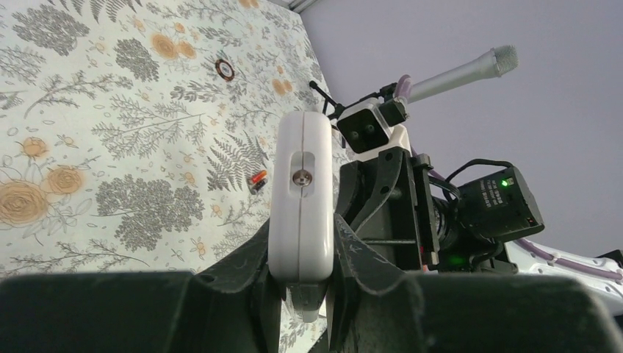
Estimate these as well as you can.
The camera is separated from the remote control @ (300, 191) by 8.7 centimetres.
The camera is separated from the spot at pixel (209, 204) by 44.1 centimetres.
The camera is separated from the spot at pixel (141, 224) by 35.7 centimetres.
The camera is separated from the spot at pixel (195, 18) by 53.7 centimetres.
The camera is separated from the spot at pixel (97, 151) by 34.3 centimetres.
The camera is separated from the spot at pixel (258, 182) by 53.5 centimetres.
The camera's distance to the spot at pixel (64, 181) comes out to 30.9 centimetres.
